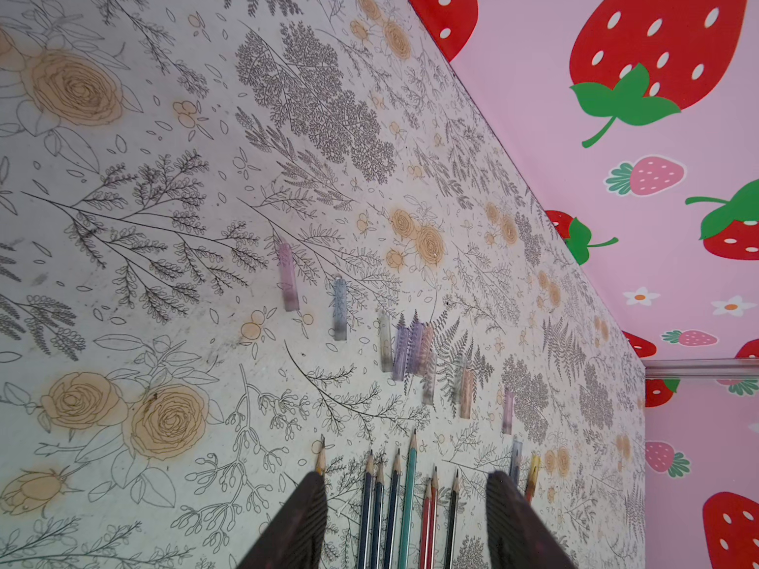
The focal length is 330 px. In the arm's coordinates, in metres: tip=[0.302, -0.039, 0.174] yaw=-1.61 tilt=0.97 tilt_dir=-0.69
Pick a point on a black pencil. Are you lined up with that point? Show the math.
Black pencil: at (367, 482)
Going straight down, the gripper lands at: (243, 430)
Offset right in the picture ≈ 0.095 m
Offset up in the picture ≈ -0.043 m
Picture right, in the arm's axes = (cos(yaw), sin(yaw)) = (cos(-1.61), sin(-1.61)) = (-0.039, -0.999)
Picture up, in the arm's axes = (-sin(yaw), cos(yaw)) = (0.999, -0.039)
Move = offset right × picture right + offset up × picture up = 0.095 × (-0.039, -0.999) + (-0.043) × (0.999, -0.039) = (-0.047, -0.093) m
Target = tip + move = (0.302, -0.039) + (-0.047, -0.093) = (0.255, -0.132) m
Distance to move = √((-0.047)² + (-0.093)²) = 0.104 m
Lined up (within 0.02 m)? 0.104 ≥ 0.02, so no
